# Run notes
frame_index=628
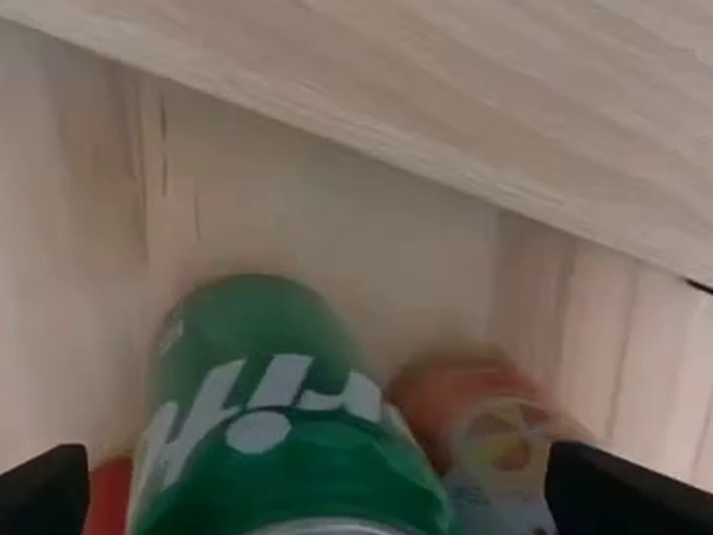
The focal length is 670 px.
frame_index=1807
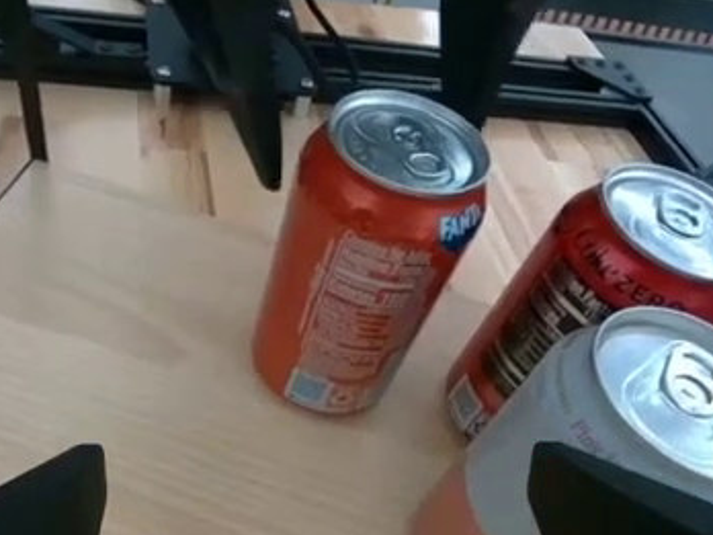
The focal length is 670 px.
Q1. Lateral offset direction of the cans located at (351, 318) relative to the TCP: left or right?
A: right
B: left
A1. A: right

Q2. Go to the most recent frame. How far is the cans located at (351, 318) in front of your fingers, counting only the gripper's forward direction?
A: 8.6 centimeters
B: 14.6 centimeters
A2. B: 14.6 centimeters

